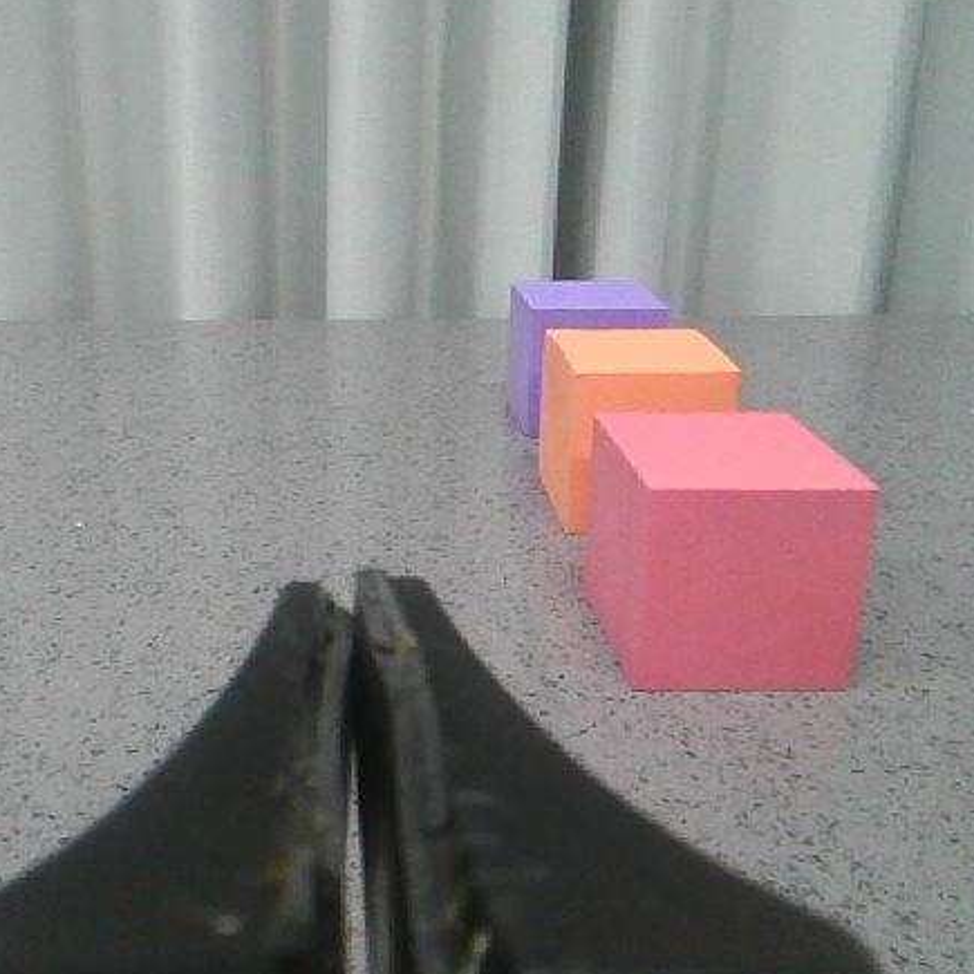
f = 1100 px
how wide the pinkish-red block located at 733,525 is?
Options: 1.8 centimeters | 3.9 centimeters | 8.1 centimeters
-> 8.1 centimeters
Tell which is farther away: the purple block located at 542,305 or the pinkish-red block located at 733,525.
Options: the purple block | the pinkish-red block
-> the purple block
